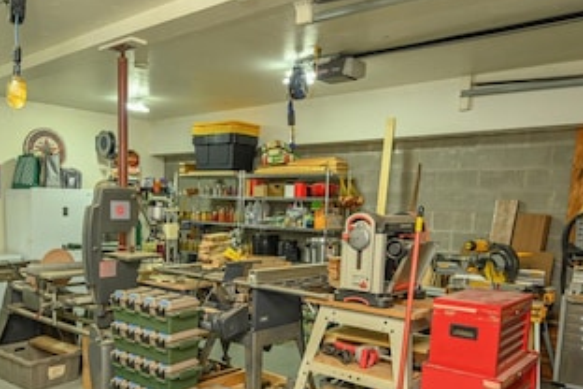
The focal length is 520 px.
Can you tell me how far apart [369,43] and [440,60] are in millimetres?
763

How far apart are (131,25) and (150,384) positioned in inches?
96.4

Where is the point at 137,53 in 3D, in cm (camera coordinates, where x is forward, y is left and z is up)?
(455, 134, 118)

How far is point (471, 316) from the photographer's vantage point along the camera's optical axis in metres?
2.43

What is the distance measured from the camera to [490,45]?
4.45m

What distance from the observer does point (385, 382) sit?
2.64 metres

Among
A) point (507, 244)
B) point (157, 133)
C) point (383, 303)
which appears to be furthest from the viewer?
point (157, 133)

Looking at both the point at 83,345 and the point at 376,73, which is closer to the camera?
the point at 83,345

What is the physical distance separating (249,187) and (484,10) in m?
3.46

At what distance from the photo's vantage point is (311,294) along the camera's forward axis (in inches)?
119

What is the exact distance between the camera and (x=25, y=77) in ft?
16.5

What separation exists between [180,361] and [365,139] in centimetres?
368

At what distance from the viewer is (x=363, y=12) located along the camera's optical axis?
11.4 feet

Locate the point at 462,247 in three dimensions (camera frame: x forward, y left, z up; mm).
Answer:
(5586, -1708, -584)

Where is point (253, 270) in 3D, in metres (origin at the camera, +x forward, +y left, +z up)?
(3.39, 0.26, -0.51)

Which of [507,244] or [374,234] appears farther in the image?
[507,244]

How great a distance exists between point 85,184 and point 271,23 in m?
4.53

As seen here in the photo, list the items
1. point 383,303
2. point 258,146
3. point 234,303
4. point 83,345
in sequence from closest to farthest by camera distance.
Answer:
point 383,303 → point 234,303 → point 83,345 → point 258,146

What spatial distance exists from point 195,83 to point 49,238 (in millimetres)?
2590

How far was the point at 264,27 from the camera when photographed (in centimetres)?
398

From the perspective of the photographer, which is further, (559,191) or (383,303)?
(559,191)

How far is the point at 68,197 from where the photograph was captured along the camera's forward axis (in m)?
6.30

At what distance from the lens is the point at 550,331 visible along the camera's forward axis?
16.8 ft
